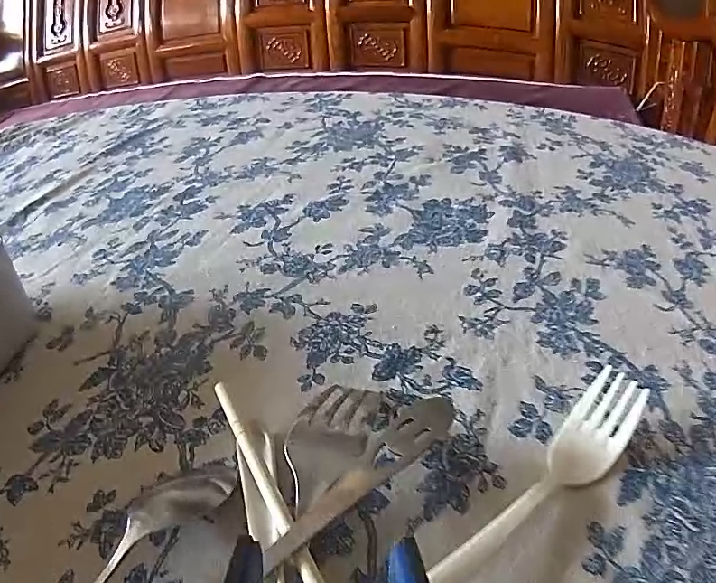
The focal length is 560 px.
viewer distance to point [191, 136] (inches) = 19.9
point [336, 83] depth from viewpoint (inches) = 41.4
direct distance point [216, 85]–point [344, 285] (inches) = 40.0
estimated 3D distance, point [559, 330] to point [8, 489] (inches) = 9.9
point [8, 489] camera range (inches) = 7.2
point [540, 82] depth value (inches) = 42.4
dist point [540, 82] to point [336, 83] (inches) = 16.5
